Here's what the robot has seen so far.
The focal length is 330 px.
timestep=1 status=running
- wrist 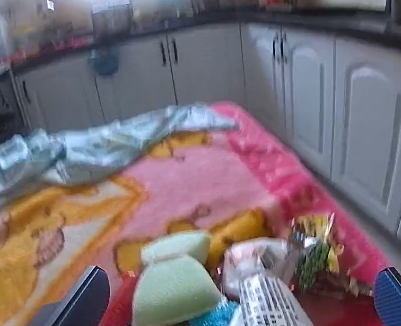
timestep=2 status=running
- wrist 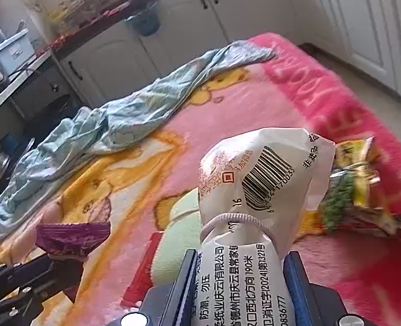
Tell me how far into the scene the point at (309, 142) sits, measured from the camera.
14.6 cm.

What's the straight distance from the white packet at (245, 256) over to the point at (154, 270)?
20.5 cm.

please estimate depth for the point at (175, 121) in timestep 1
75.3 cm.

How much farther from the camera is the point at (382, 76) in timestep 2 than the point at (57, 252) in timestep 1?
71.8 cm.

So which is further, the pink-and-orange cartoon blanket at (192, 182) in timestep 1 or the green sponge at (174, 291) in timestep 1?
The pink-and-orange cartoon blanket.

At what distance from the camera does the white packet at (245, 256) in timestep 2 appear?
10.8 cm.

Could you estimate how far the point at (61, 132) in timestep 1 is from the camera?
167.3 cm.

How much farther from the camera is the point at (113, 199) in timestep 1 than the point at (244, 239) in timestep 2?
39.7 cm.

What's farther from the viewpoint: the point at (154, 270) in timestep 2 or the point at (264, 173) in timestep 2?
The point at (154, 270) in timestep 2.

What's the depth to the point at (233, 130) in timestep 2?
47.6 cm.

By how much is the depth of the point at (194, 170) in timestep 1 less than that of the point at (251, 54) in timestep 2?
11.0 cm.

